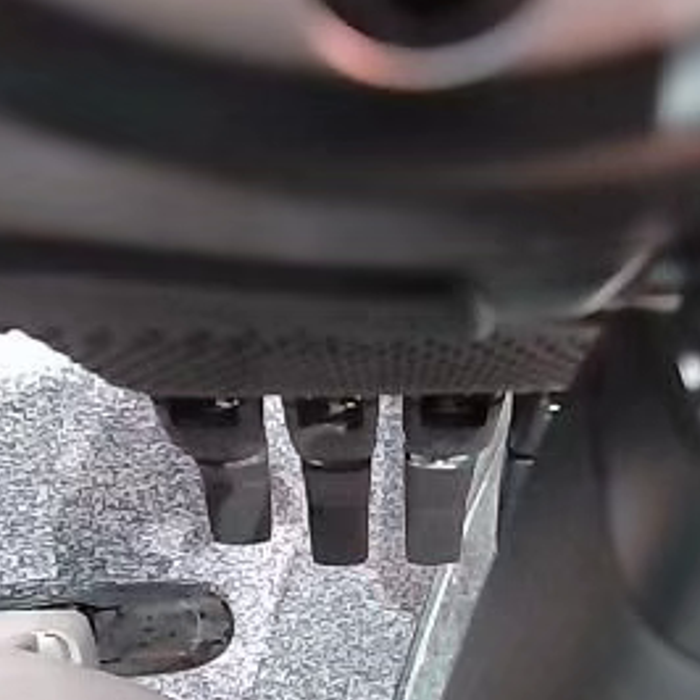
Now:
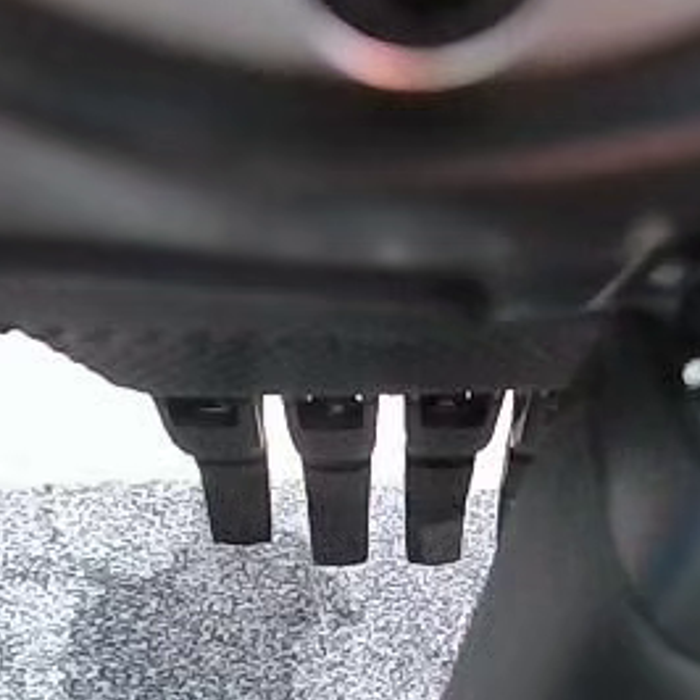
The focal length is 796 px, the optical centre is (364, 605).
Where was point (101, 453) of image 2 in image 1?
out of view
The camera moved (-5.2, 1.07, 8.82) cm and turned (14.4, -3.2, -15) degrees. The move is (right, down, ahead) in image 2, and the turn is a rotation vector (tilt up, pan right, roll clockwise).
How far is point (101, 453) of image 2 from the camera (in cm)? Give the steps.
Same point in image 1: out of view, so can't triangulate
Depth by eye ≈ 48.0 cm
